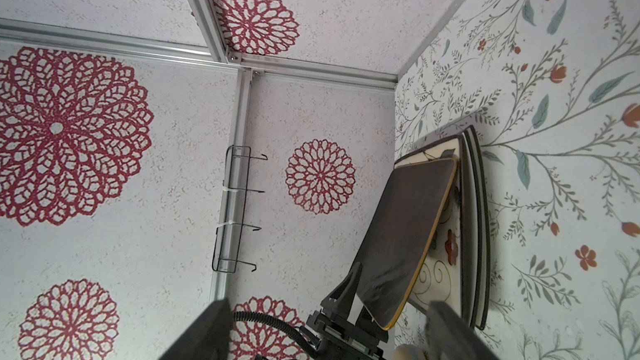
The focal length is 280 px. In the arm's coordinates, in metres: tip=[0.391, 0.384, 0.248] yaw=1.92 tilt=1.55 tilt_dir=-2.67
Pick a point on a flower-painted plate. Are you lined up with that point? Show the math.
Flower-painted plate: pixel (434, 279)
Spot straight below the gripper: right of the picture
Offset right in the picture: about -0.216 m
Offset up in the picture: about 0.173 m
Picture right, in the arm's axes = (cos(yaw), sin(yaw)) = (cos(1.92), sin(1.92)) = (-0.342, 0.940)
Picture up, in the arm's axes = (-sin(yaw), cos(yaw)) = (-0.940, -0.342)
Move = offset right * picture right + offset up * picture up = -0.216 * (-0.342, 0.940) + 0.173 * (-0.940, -0.342) = (-0.089, -0.262) m
New position = tip + move = (0.391, 0.384) + (-0.089, -0.262) = (0.302, 0.122) m
Length of the move = sqrt((-0.089)^2 + (-0.262)^2) = 0.277 m
Lined up (within 0.02 m)? 0.277 >= 0.02, so no
